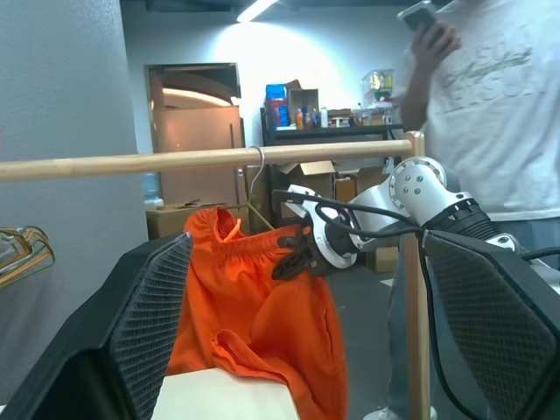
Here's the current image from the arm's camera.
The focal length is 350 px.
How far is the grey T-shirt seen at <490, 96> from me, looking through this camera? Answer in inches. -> Looks like 31.3 inches.
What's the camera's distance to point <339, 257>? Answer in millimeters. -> Roughly 363 millimeters from the viewpoint.
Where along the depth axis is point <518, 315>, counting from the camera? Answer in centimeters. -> I'd say 6.5 centimeters.
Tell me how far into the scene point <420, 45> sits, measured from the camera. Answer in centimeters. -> Its depth is about 78.6 centimeters.
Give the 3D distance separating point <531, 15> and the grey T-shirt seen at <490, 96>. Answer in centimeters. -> It's about 18.5 centimeters.
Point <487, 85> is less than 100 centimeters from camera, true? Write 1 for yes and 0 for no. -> 1
